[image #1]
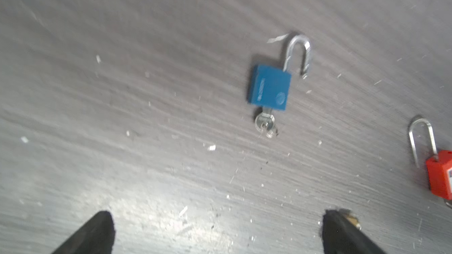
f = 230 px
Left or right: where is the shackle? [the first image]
Right.
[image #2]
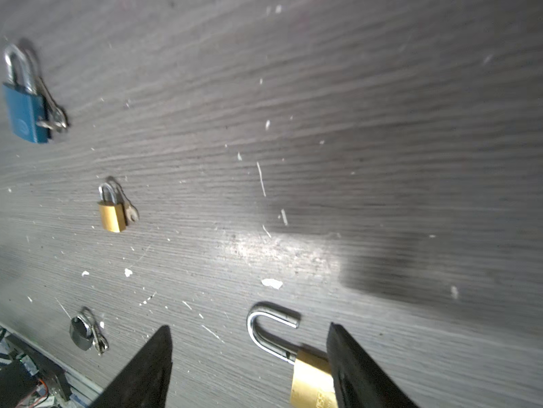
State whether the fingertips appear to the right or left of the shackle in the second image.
Right.
